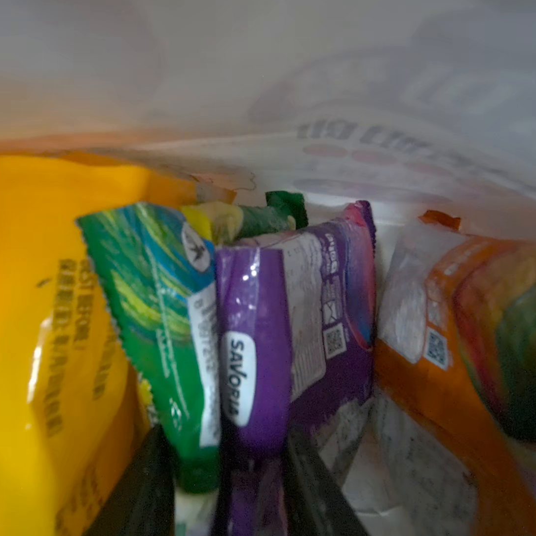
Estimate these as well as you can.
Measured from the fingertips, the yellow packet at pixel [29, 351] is 5.6 centimeters away.
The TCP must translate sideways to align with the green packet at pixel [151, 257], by 1.5 centimeters to the left.
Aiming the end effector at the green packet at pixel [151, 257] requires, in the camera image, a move up.
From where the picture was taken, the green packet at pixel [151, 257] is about 7.4 centimeters away.
